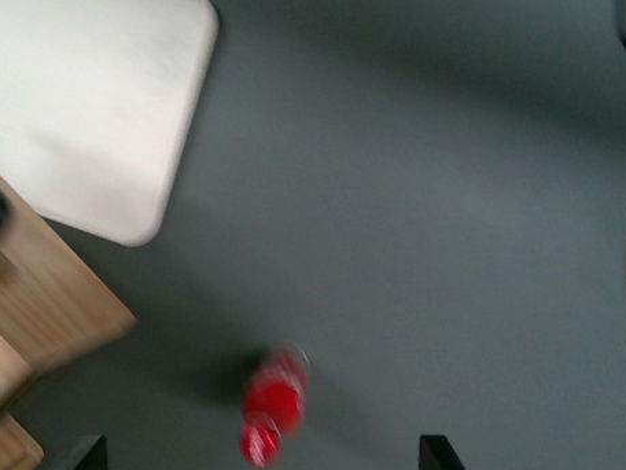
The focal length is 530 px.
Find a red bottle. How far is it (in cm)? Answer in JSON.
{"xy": [273, 407], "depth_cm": 44.7}
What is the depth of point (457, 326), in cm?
55.3
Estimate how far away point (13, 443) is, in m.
0.59
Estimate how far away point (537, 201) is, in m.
0.53
